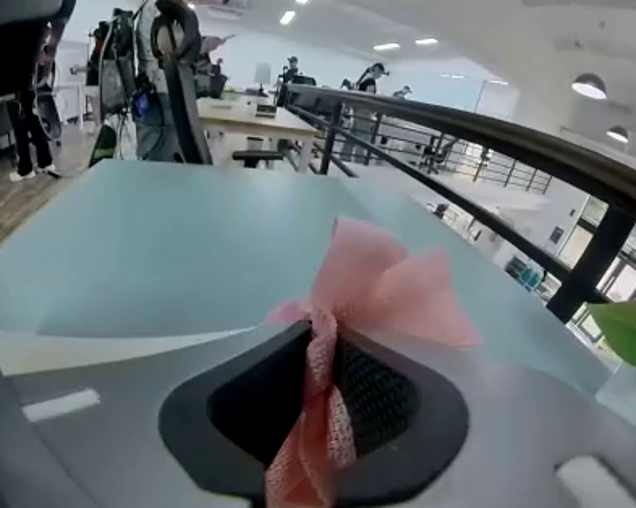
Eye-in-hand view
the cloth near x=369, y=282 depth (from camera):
123 millimetres.
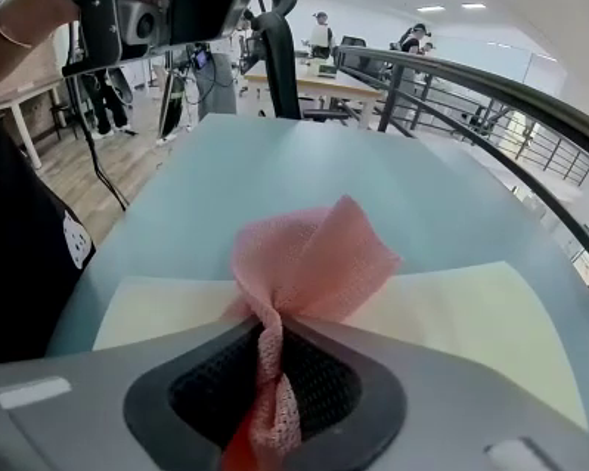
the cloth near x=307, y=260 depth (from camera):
122 millimetres.
